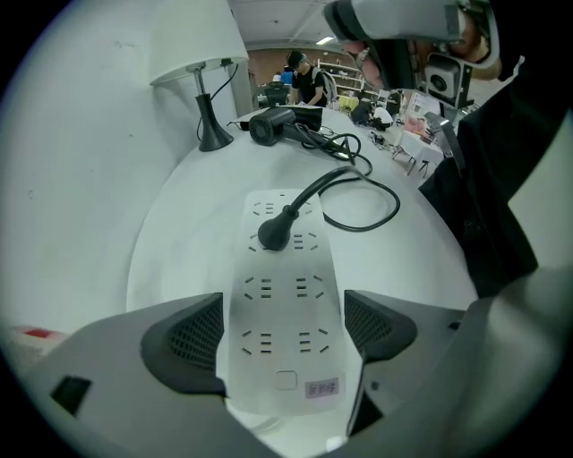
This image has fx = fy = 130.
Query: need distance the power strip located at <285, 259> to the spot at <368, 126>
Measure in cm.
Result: About 364.3 centimeters apart.
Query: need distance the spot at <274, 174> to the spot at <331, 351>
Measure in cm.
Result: About 24.5 centimeters apart.
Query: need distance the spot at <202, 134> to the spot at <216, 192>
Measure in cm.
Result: About 21.5 centimeters apart.
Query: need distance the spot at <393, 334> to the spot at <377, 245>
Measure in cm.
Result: About 14.1 centimeters apart.
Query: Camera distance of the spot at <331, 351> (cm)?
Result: Estimated at 8.1 centimeters.
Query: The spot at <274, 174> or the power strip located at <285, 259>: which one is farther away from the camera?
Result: That would be the spot at <274, 174>.
